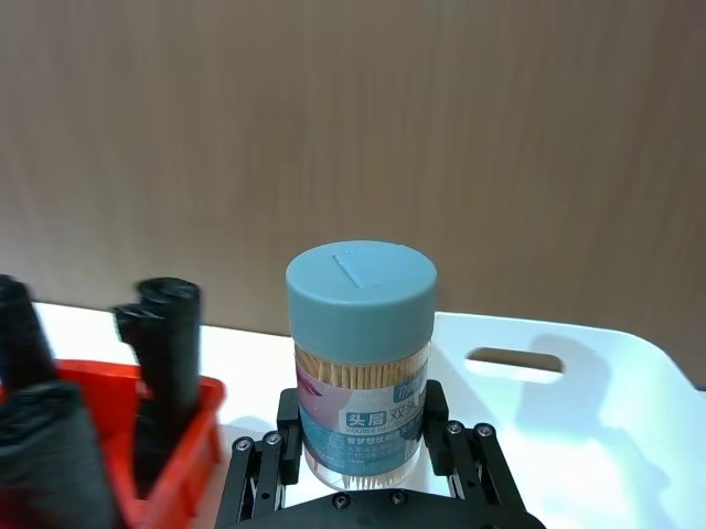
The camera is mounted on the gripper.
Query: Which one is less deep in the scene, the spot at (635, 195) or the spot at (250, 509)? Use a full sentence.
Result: In this photo, of the spot at (635, 195) and the spot at (250, 509), the one closer to the camera is the spot at (250, 509).
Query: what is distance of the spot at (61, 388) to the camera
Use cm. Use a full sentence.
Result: Seen from the camera, the spot at (61, 388) lies at a depth of 20.8 cm.
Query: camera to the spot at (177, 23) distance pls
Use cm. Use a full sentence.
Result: The picture puts the spot at (177, 23) at a depth of 38.1 cm.
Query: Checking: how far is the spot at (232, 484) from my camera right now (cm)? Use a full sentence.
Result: From the lens, the spot at (232, 484) is about 12.1 cm away.
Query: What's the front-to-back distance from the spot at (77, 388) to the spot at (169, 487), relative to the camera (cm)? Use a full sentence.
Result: Along the optical axis, the spot at (169, 487) is offset behind the spot at (77, 388) by 5.7 cm.
